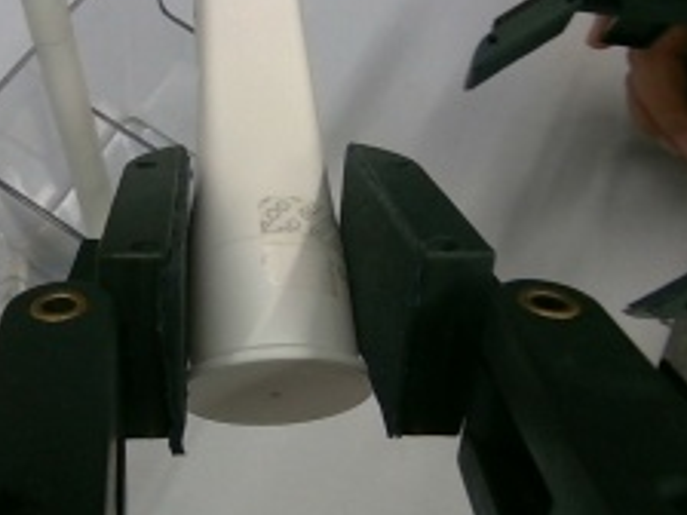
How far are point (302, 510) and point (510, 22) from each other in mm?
196

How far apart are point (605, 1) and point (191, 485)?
22.8 centimetres

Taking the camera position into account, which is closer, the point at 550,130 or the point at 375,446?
the point at 375,446

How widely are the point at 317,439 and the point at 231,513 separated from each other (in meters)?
0.045

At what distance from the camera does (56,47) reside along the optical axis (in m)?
0.182

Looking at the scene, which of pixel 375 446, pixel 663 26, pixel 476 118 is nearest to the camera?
pixel 663 26

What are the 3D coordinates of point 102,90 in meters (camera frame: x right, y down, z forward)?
(-0.103, -0.072, 0.271)

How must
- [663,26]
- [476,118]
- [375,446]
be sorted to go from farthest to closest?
[476,118]
[375,446]
[663,26]

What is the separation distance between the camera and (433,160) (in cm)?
33.4

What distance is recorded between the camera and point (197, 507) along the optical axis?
0.258m

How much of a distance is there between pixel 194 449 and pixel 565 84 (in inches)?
10.31

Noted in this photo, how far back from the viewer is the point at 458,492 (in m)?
0.288

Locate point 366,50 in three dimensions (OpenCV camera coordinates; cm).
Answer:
(1.0, -10.6, 34.4)

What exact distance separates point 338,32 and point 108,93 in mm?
127

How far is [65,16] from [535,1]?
6.00 inches

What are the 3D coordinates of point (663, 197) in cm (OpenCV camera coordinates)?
(15.5, -3.0, 36.1)

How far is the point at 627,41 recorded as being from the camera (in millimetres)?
268

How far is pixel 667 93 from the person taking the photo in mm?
294

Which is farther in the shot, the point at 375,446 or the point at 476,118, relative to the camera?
the point at 476,118

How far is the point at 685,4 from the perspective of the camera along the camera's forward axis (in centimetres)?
23.0

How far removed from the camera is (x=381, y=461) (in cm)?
28.4

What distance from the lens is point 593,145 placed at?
0.360m

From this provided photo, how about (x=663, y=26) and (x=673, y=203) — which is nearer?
(x=663, y=26)
